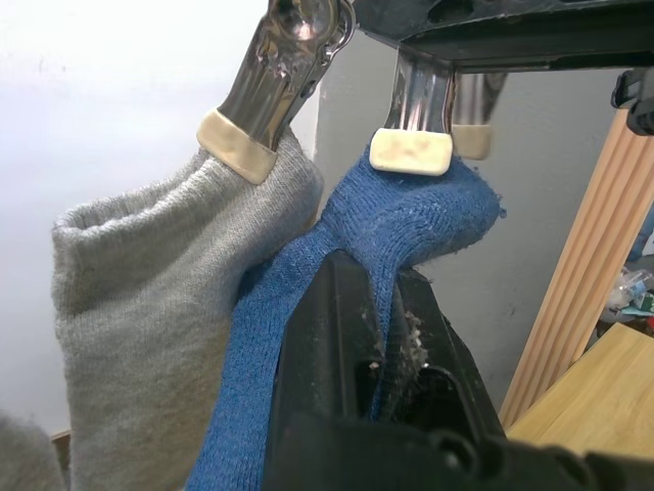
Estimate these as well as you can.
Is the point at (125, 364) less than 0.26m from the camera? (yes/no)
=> yes
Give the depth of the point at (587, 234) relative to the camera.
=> 36.8cm
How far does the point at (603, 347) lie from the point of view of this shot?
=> 36.2cm
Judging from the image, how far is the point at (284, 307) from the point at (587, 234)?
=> 36.8cm
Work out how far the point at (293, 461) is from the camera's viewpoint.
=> 4.8cm
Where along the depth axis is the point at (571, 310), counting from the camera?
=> 39.2cm
